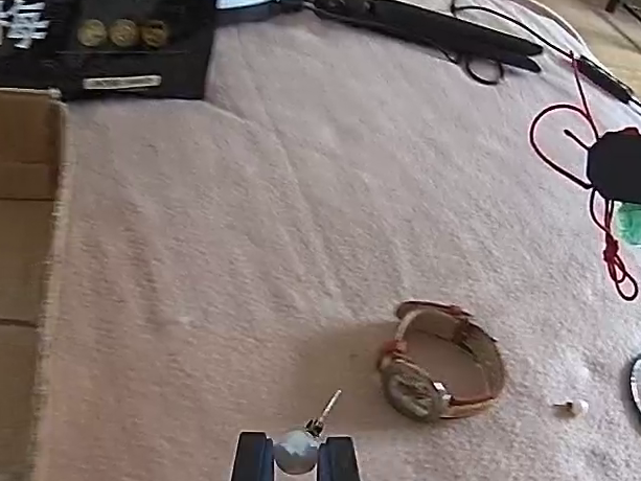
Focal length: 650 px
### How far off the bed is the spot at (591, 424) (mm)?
about 0 mm

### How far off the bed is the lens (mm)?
about 237 mm

